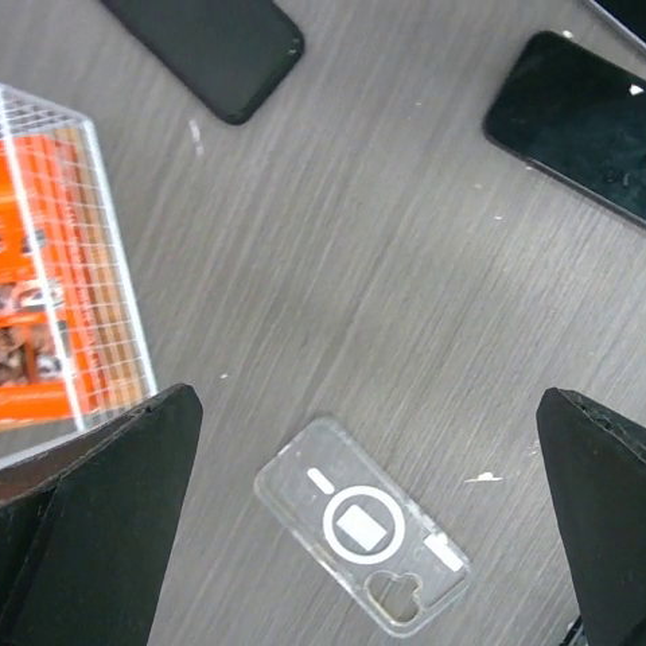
Determine how far the end effector tips are from the black phone located at (228, 43). Tell me briefly.
12.0 inches away.
